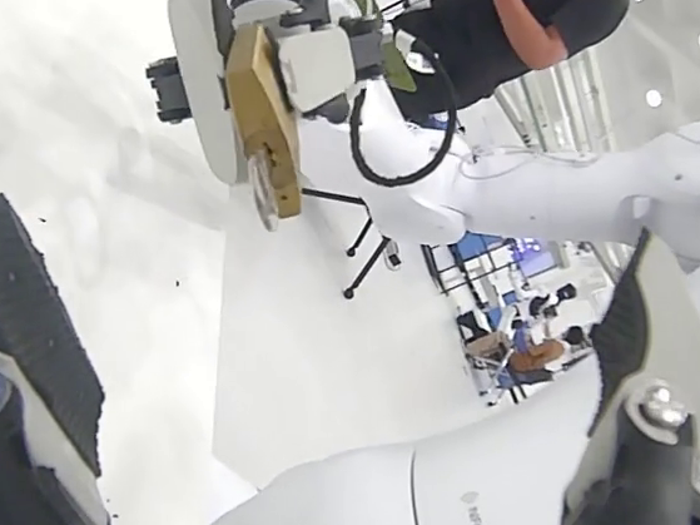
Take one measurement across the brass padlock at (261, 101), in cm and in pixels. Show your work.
Real size ≈ 5.1 cm
Edge pixels: (242, 32), (293, 215)
Apparent size = √((293 - 242)² + (215 - 32)²) = 190 px
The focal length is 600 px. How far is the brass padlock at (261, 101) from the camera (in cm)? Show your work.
Distance from the camera = focal length · real size / apparent size = 600 · 5.1 / 190 = 16.1 cm
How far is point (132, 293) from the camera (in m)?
0.359
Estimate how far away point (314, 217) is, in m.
3.313
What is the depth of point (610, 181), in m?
0.571
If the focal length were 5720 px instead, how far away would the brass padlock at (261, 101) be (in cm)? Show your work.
Distance from the camera = focal length · real size / apparent size = 5720 · 5.1 / 190 = 153.5 cm
